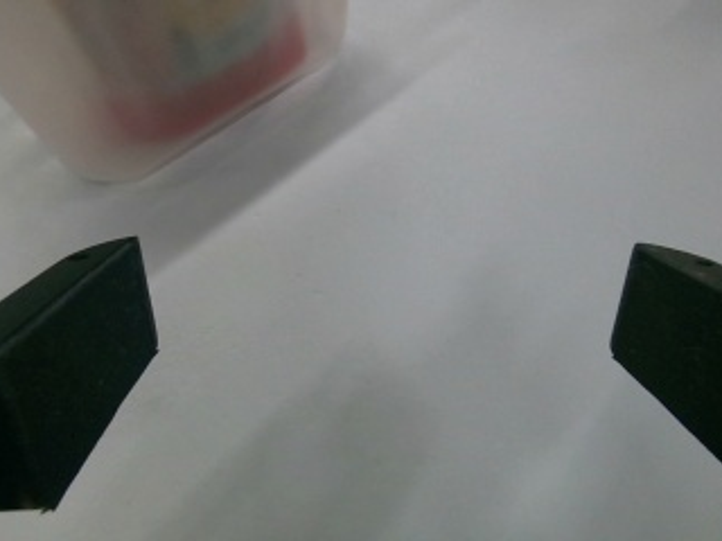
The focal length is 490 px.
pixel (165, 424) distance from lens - 14 cm.
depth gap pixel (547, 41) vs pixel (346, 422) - 8 cm.
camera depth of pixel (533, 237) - 17 cm.
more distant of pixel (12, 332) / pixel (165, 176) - Pixel (165, 176).
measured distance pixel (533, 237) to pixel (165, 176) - 14 cm.
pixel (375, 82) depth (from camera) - 21 cm.
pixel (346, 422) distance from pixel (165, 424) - 5 cm.
